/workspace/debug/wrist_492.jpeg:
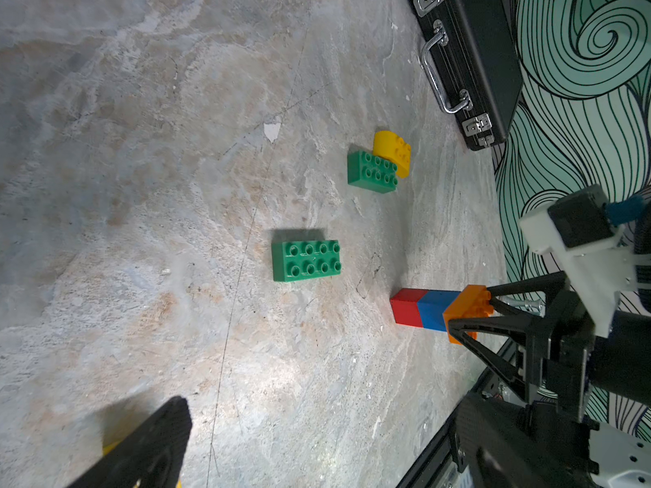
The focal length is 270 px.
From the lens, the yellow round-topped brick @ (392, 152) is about 0.339 m away.
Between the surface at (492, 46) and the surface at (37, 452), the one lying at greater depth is the surface at (492, 46).
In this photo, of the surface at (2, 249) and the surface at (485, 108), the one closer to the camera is the surface at (2, 249).
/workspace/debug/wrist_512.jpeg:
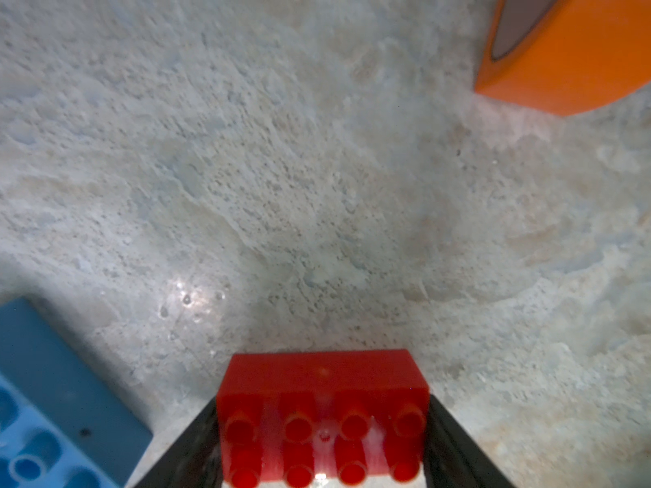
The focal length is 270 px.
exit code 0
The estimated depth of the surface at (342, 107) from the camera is 0.085 m.
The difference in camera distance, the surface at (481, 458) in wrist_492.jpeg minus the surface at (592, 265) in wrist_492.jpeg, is -0.109 m.
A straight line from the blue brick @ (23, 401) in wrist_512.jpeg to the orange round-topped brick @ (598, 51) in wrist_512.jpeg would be 0.171 m long.
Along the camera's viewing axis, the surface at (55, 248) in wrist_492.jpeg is 0.153 m out.
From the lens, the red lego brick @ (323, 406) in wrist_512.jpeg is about 0.080 m away.
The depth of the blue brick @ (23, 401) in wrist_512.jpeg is 0.078 m.
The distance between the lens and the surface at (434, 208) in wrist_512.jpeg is 0.093 m.
